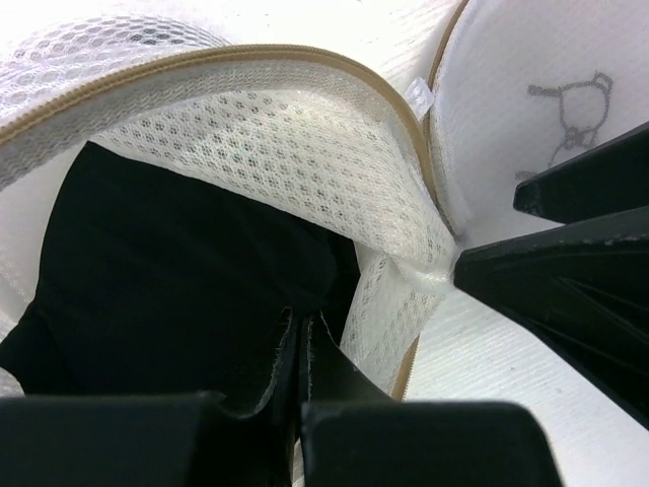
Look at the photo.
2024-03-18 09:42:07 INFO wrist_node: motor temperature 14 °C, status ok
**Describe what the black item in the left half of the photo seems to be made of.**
It seems to be made of soft fabric.

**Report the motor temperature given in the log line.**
14 °C

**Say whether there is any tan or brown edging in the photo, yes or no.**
Yes, there is tan-brown edging in the photo.

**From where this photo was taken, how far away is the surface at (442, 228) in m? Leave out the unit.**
0.132

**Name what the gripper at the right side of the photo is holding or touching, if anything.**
White mesh fabric

